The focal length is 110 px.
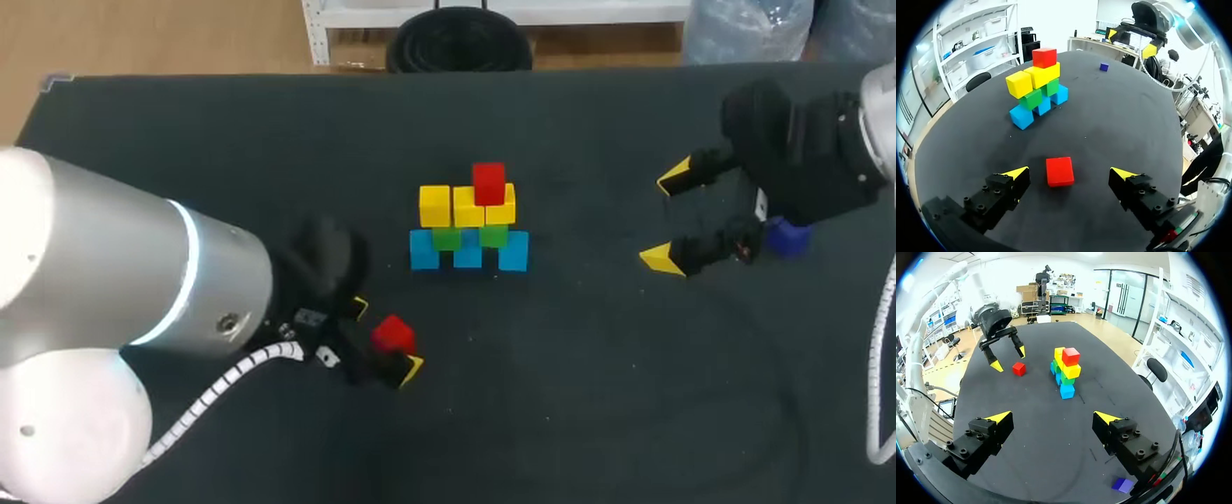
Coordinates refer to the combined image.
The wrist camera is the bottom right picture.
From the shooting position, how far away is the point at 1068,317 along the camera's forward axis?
11.307 ft

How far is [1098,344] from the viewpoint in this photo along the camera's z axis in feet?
1.764

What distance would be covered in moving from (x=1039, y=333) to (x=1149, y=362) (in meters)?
1.106

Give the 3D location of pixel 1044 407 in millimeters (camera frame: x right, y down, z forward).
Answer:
(-32, 82, 270)

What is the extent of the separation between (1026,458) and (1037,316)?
8.539ft

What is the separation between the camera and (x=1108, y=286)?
3.097m

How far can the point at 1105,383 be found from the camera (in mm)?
341

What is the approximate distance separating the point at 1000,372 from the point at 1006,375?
0.032m

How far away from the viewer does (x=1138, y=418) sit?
0.244 meters

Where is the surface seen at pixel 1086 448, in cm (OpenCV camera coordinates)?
(6.5, 16.1, 19.7)

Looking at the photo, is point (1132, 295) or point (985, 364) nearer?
point (985, 364)

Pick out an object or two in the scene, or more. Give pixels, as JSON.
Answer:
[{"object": "purple cube", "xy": [1122, 485]}]

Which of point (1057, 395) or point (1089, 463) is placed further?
point (1057, 395)

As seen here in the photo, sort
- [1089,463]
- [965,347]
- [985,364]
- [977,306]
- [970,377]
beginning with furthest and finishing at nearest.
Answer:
[965,347]
[985,364]
[970,377]
[977,306]
[1089,463]

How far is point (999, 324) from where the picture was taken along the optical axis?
0.801 feet

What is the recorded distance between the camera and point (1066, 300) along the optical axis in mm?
3533

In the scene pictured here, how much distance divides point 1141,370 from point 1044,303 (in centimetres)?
227.8

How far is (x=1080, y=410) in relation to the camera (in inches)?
10.51
